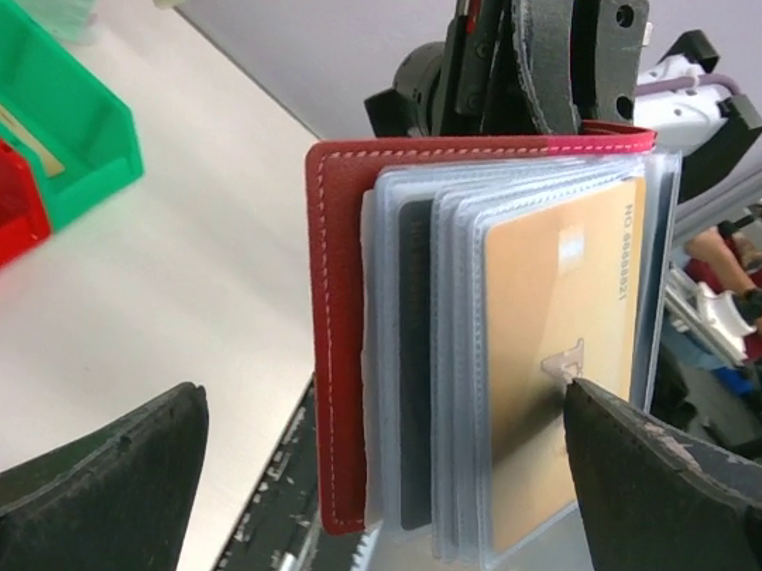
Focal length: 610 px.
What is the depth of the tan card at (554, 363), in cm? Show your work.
Real size ≈ 8.2 cm
Endpoints: (544, 524), (566, 201)
Size in the image = √((566 - 544)² + (524 - 201)²) = 324 px
Distance = focal length × real size / size in the image = 610 × 8.2 / 324 = 15.4 cm
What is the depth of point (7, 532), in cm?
7.2
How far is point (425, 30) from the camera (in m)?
0.78
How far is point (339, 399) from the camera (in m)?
0.15
